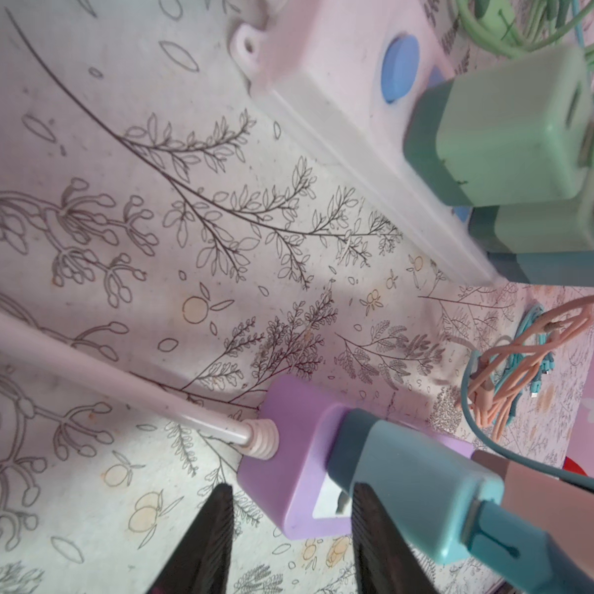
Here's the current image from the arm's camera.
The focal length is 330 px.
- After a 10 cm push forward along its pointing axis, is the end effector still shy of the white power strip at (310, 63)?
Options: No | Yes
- No
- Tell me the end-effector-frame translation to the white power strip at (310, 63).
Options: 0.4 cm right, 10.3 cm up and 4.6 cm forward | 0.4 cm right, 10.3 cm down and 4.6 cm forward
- 0.4 cm right, 10.3 cm up and 4.6 cm forward
